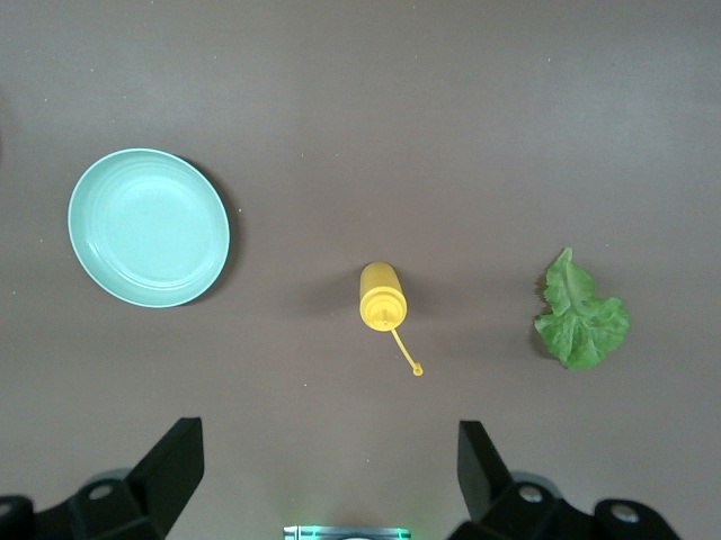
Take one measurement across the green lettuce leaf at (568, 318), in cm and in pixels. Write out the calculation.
Real size ≈ 9.2 cm
Edges: (544, 342), (595, 293)
Size in the image = √((595 - 544)² + (342 - 293)²) = 71 px
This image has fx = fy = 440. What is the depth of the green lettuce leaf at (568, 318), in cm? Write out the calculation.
Distance from the camera = focal length · real size / size in the image = 440 · 9.2 / 71 = 57.0 cm
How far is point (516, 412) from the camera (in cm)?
62.5
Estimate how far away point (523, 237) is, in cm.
56.6
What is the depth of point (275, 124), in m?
0.53
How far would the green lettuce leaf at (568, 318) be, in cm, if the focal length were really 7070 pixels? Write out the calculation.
Distance from the camera = focal length · real size / size in the image = 7070 · 9.2 / 71 = 916.1 cm
